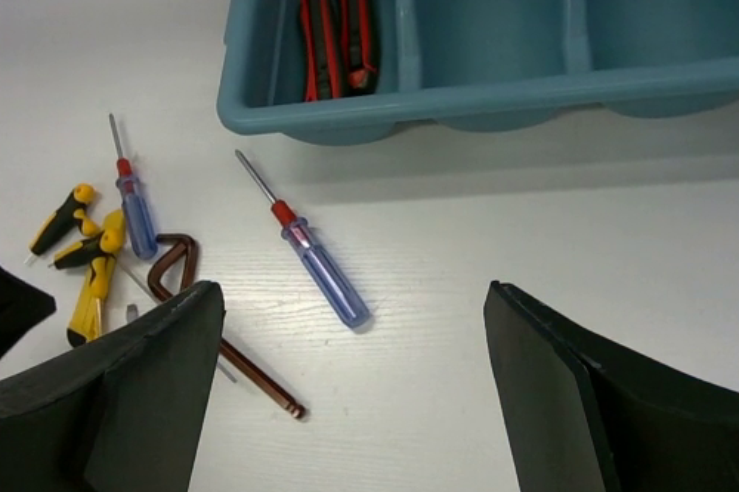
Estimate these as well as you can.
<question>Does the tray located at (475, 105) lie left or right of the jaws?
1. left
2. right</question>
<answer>2</answer>
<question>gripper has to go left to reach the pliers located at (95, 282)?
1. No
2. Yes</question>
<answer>2</answer>
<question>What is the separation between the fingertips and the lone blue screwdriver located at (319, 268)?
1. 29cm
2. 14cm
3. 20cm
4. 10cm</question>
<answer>1</answer>
